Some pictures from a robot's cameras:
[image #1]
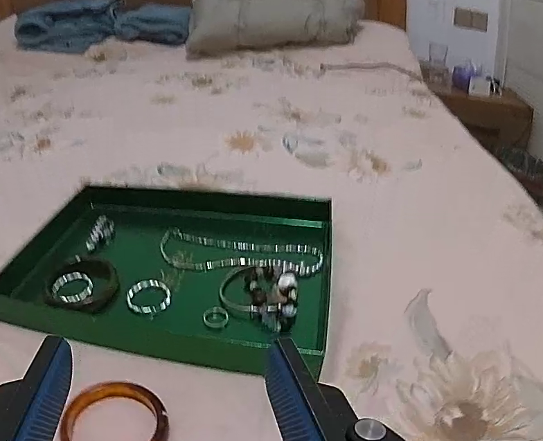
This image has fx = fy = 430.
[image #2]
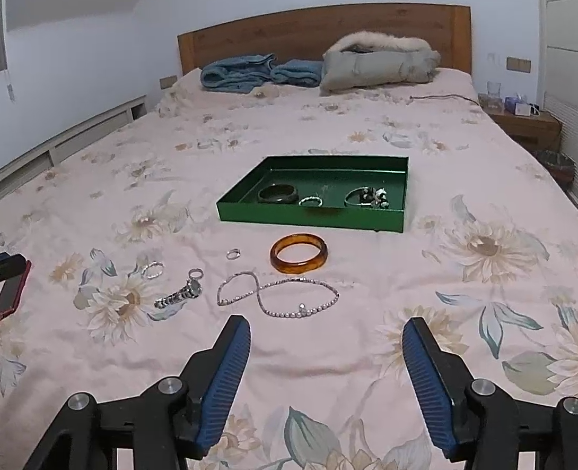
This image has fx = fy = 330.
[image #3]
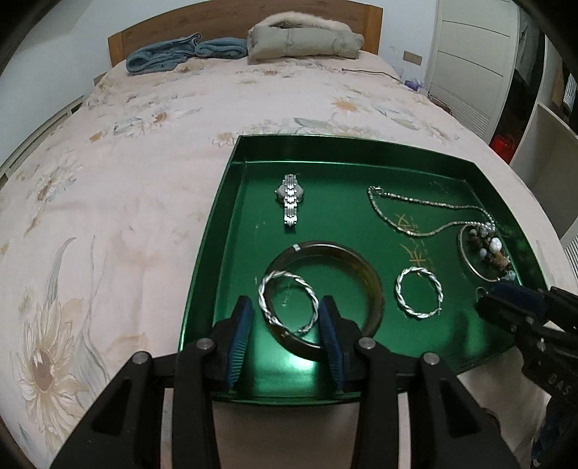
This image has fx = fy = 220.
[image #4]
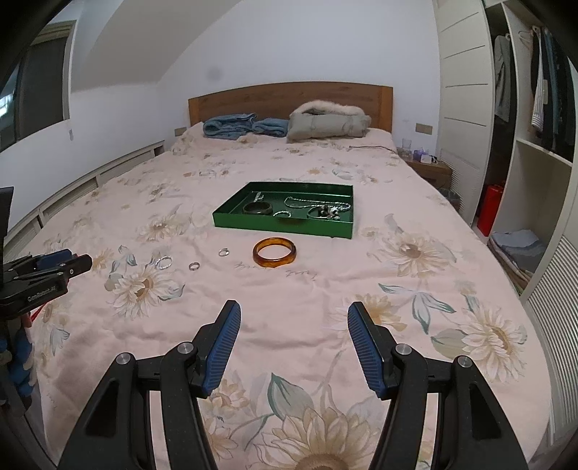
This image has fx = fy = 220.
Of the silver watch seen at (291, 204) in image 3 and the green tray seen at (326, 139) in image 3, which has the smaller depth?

The silver watch.

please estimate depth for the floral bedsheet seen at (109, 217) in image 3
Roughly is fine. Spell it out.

Seven inches.

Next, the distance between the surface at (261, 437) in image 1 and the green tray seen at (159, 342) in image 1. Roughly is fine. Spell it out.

Four inches.

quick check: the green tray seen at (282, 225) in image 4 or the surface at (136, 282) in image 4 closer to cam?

The surface at (136, 282) in image 4.

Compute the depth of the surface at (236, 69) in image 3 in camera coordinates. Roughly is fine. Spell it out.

Twenty-six inches.

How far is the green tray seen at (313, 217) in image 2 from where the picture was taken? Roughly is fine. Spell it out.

Nineteen inches.

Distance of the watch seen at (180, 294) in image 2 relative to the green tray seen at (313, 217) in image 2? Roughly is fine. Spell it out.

Nine inches.

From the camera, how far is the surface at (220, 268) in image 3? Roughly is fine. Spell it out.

Six inches.

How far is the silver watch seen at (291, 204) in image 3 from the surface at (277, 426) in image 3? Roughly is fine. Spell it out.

Six inches.

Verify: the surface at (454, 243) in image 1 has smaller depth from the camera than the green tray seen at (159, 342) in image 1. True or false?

False.

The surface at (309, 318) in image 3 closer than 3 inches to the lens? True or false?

False.

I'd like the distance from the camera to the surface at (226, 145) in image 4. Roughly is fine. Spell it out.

Fifty-seven inches.

